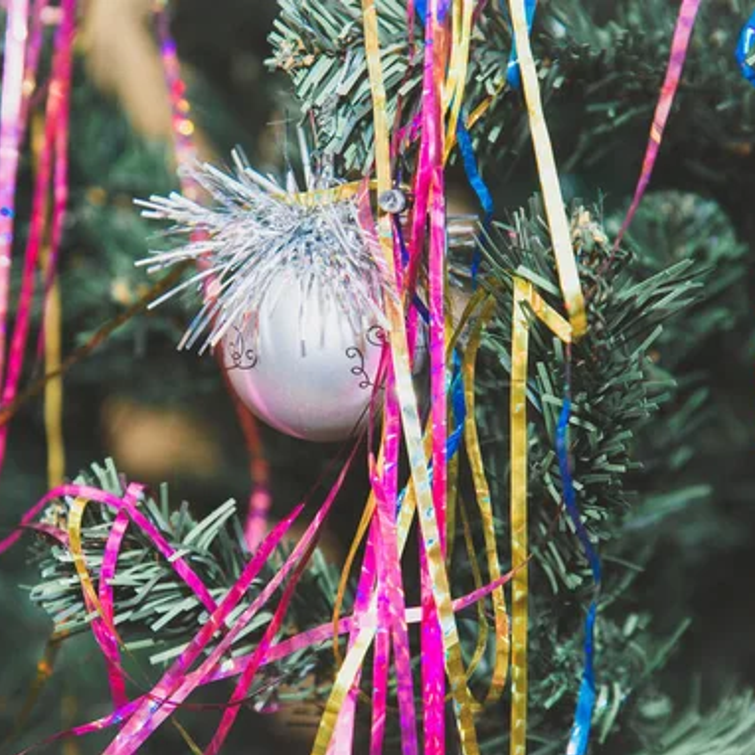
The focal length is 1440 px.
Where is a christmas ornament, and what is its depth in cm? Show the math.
Position in the image: (285, 293)
Opposite edges: (234, 157), (346, 435)
Apparent span = √((346 - 234)² + (435 - 157)²) = 300 px
Real span ≈ 11.1 cm
Distance = focal length × real span / apparent span = 1440 × 11.1 / 300 = 53.3 cm
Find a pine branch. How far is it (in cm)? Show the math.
Position in the image: (163, 587)
Opposite edges: (40, 548), (329, 619)
Apparent span = √((329 - 40)² + (619 - 548)²) = 298 px
Real span ≈ 11.6 cm
Distance = focal length × real span / apparent span = 1440 × 11.6 / 298 = 56.1 cm
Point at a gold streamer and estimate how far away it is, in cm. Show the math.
Position in the image: (487, 501)
Opposite edges: (483, 307), (499, 694)
Apparent span = √((499 - 483)² + (694 - 307)²) = 387 px
Real span ≈ 13.9 cm
Distance = focal length × real span / apparent span = 1440 × 13.9 / 387 = 51.7 cm
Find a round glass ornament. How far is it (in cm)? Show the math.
Position in the image: (307, 362)
Opposite edges: (230, 323), (380, 404)
Apparent span = √((380 - 230)² + (404 - 323)²) = 170 px
Real span ≈ 6.3 cm
Distance = focal length × real span / apparent span = 1440 × 6.3 / 170 = 53.4 cm
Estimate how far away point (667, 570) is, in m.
0.703
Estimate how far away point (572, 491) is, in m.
0.508
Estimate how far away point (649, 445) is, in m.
0.675
